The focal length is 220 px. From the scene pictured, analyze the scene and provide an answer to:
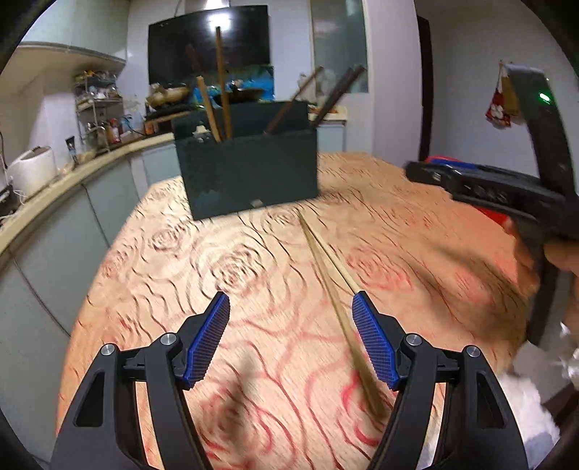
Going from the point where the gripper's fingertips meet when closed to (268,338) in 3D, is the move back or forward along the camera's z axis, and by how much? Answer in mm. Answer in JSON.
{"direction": "forward", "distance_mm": 29}

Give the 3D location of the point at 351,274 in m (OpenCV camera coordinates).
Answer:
(0.062, 0.035, 0.214)

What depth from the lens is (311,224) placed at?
0.977 ft

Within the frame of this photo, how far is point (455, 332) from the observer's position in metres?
0.141

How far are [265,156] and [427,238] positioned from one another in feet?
0.828

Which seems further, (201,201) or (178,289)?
(201,201)

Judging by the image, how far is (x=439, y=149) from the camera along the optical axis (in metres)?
1.793

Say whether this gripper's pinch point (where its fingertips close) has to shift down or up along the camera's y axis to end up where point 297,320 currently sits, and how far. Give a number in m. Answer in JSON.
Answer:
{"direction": "down", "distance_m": 0.030}

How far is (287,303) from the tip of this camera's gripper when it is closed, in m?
0.062

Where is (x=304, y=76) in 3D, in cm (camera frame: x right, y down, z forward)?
(11.5, -119.1, 130.7)

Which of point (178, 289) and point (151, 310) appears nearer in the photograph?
point (151, 310)

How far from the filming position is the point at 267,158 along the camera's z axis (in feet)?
0.998

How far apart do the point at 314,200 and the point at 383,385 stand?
0.956 ft

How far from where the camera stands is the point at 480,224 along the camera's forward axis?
28.3cm

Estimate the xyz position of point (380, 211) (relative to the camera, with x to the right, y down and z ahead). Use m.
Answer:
(0.142, -0.045, 0.323)

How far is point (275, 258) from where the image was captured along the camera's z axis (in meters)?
0.242

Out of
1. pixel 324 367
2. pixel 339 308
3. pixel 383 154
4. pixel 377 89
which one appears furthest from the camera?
pixel 383 154

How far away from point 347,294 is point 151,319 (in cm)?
18.5

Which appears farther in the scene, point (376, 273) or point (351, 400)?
point (376, 273)

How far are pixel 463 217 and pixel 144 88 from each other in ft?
6.203

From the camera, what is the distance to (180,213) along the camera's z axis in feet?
1.164

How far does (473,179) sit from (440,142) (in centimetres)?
239.9

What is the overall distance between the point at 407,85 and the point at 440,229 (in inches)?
37.04

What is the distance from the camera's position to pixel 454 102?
1.370 m

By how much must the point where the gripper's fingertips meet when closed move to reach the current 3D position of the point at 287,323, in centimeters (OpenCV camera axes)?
(-0.1, 3.2, 4.1)

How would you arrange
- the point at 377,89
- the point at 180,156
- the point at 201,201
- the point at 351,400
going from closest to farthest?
the point at 351,400 → the point at 180,156 → the point at 201,201 → the point at 377,89

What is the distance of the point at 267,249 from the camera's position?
0.257 metres
